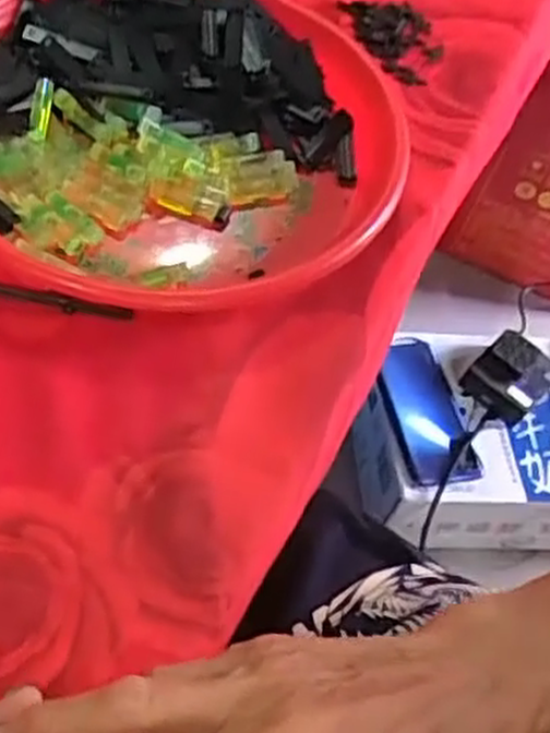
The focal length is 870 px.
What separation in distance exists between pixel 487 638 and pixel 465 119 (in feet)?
1.097

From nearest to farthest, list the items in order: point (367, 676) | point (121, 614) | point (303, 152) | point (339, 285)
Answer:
point (367, 676) < point (121, 614) < point (339, 285) < point (303, 152)

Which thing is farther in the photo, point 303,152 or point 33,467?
point 303,152

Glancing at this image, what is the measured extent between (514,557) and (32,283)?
0.718 metres

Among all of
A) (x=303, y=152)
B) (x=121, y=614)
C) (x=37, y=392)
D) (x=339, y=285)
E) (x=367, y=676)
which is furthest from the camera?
(x=303, y=152)

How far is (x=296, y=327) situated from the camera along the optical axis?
42.2 cm

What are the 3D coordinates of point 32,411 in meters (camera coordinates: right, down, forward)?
(-0.107, 0.020, 0.370)

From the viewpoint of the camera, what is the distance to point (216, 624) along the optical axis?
1.111ft

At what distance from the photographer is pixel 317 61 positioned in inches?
20.16

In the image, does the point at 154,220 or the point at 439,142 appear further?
the point at 439,142

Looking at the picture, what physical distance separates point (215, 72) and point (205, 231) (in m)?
0.096

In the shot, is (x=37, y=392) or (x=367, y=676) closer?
(x=367, y=676)

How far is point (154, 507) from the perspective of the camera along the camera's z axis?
355mm

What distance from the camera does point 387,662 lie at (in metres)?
0.276

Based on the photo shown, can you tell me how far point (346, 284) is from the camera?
43.3 cm

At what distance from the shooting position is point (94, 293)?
0.385m

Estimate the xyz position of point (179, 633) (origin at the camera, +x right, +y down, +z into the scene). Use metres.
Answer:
(-0.037, 0.104, 0.331)

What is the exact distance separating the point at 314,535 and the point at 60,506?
171mm

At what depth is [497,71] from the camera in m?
0.576

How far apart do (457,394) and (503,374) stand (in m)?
0.048

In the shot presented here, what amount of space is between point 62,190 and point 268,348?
135 millimetres

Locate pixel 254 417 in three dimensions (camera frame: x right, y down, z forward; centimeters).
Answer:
(-1.0, 2.3, 39.3)

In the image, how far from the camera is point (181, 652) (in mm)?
326
